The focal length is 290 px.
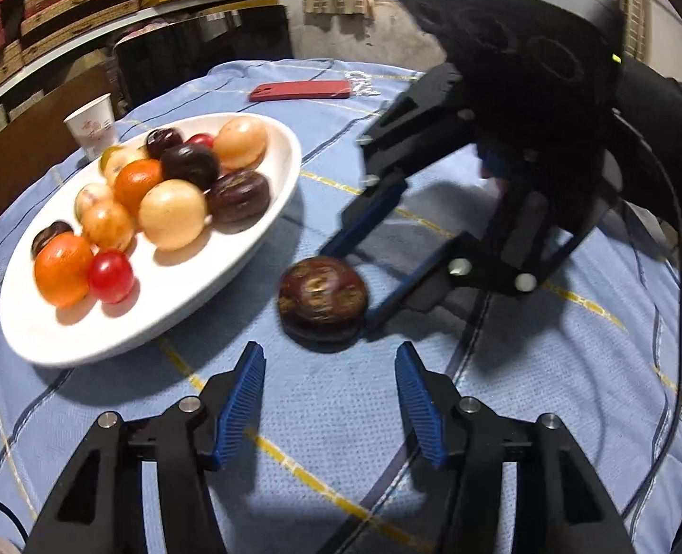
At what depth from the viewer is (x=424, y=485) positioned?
0.09 metres

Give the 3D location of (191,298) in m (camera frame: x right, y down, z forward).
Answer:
(-0.056, 0.008, 0.099)

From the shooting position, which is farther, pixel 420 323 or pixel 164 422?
pixel 420 323

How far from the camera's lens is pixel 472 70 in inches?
3.94

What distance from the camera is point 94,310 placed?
0.412ft

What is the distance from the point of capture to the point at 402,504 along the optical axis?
0.285ft

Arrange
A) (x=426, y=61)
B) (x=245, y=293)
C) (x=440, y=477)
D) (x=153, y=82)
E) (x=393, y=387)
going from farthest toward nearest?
(x=153, y=82)
(x=426, y=61)
(x=245, y=293)
(x=393, y=387)
(x=440, y=477)

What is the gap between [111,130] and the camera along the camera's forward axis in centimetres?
27.3

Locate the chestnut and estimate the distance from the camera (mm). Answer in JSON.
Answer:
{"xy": [321, 293], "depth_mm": 118}

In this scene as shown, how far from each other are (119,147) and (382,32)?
4.966 feet

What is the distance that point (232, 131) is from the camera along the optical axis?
18.5 cm

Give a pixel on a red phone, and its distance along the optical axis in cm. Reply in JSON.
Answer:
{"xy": [300, 90], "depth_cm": 34.9}

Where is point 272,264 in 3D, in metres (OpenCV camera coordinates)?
(-0.038, -0.007, 0.159)

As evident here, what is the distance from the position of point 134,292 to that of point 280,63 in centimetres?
55.4

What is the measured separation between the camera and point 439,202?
0.20m

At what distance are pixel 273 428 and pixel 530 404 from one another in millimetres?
119

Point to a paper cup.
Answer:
[90,126]

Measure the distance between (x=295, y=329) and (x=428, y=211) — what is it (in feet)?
0.41

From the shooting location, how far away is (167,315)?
93 mm

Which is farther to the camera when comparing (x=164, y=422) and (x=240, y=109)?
(x=240, y=109)
